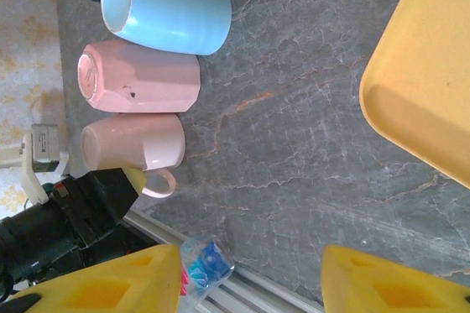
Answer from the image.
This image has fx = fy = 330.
Would moving the gripper left in the camera's view bring it closer to the light blue mug?
yes

Was the camera aimed too far right to have the pink cup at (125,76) centred?
yes

If this photo were flipped upside down, would the pink cup appear below the light blue mug?
no

